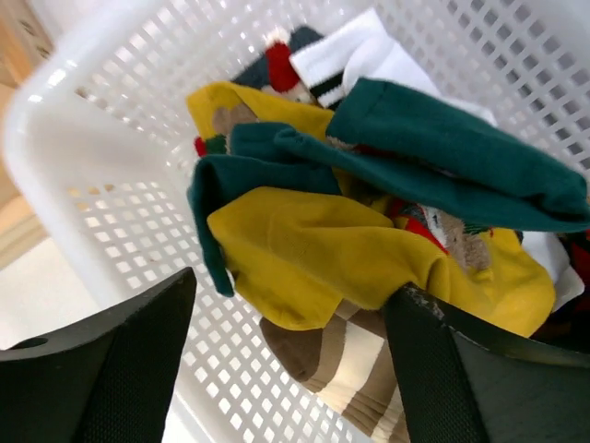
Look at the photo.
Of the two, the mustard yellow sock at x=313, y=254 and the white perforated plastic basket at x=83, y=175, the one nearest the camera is the mustard yellow sock.
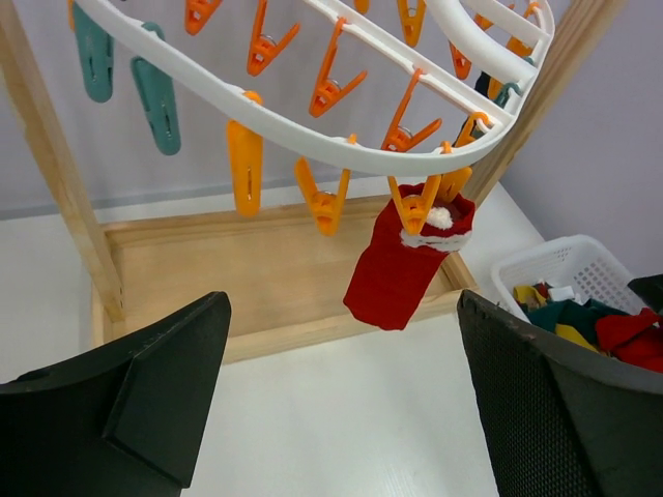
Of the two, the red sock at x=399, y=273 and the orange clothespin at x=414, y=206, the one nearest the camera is the orange clothespin.
